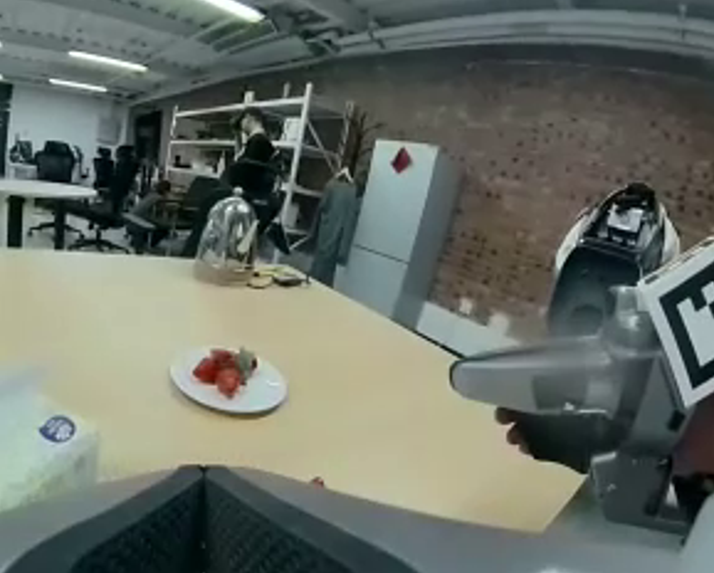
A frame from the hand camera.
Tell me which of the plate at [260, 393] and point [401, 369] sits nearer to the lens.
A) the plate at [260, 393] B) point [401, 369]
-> A) the plate at [260, 393]
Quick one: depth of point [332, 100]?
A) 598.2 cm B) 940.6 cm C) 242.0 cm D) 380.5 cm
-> D) 380.5 cm
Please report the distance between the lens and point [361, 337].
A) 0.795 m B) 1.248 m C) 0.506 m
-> A) 0.795 m
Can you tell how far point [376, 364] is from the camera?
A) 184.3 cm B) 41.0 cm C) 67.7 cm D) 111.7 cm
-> C) 67.7 cm
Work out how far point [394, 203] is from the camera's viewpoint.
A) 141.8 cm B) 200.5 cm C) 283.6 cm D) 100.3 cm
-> C) 283.6 cm
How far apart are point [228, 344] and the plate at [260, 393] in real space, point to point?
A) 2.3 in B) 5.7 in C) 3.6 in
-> B) 5.7 in
